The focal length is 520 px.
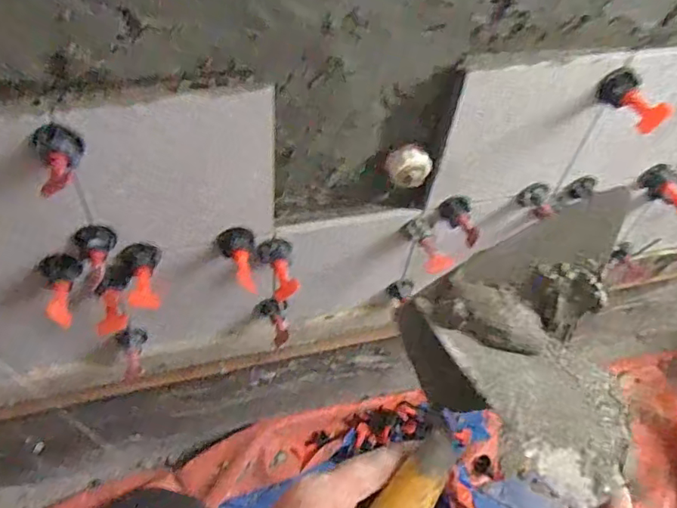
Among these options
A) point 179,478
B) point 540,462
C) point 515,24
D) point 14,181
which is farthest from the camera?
point 179,478

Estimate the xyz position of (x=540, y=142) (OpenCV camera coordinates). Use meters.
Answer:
(0.189, -0.104, 0.500)

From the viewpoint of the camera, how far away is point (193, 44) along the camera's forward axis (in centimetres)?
34.0

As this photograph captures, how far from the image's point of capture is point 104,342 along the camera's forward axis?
516 mm

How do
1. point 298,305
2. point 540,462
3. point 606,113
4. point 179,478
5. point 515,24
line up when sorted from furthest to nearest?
1. point 179,478
2. point 298,305
3. point 606,113
4. point 515,24
5. point 540,462

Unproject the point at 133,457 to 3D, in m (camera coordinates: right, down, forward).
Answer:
(-0.331, 0.329, 0.823)

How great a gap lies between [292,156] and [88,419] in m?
0.479

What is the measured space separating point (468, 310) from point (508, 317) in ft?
0.079

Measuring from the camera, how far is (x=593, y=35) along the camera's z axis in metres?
0.435

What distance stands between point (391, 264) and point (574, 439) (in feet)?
1.003

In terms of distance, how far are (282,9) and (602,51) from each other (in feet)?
0.911

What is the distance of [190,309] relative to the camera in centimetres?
52.0

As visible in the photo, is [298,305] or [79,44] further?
[298,305]

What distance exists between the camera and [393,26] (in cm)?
37.8

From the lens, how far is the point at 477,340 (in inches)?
12.24

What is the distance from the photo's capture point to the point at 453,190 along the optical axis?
1.667 feet

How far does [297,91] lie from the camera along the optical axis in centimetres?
38.8

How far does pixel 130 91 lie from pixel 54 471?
69.9 cm

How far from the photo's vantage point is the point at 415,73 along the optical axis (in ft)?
1.363

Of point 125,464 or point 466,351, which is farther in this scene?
point 125,464

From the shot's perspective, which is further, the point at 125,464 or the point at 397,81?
the point at 125,464

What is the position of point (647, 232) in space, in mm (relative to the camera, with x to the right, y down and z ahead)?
(389, -27, 681)

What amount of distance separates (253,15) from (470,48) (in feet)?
0.570
